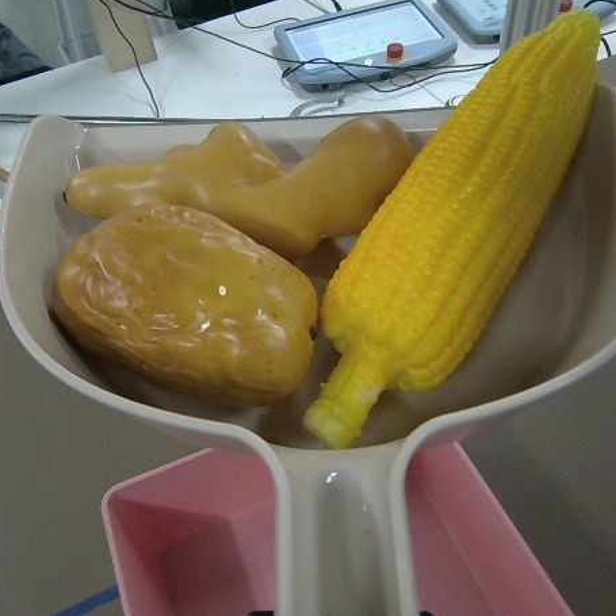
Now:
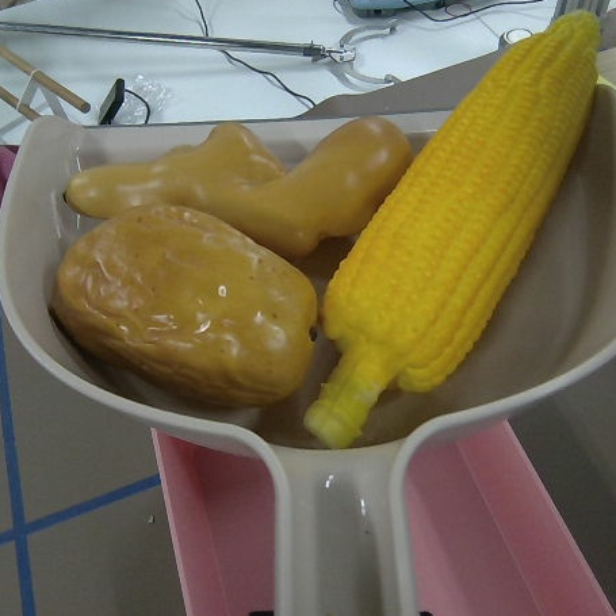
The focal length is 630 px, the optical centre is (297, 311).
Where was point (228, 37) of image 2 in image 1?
[178, 116]
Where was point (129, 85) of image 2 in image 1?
hidden
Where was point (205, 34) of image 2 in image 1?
[155, 115]
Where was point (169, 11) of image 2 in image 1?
[119, 95]
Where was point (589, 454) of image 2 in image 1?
[583, 522]
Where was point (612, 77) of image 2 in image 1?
hidden
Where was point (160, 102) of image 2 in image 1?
hidden
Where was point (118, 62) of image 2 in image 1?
hidden
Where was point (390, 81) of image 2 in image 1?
hidden
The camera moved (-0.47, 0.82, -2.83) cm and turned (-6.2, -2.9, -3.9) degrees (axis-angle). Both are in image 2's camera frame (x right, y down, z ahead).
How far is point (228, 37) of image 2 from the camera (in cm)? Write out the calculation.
Same point in image 1: (178, 116)
Lens distortion: small
Without the rotation = (178, 116) rotated by (6.2, 2.9, 3.9) degrees = (223, 33)
Shift in x = 223 - 228 = -5 px, too small to triangulate
Estimated depth ≈ 111.3 cm
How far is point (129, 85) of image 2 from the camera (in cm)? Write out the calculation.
Same point in image 1: hidden, so can't triangulate
Estimated depth ≈ 106.3 cm
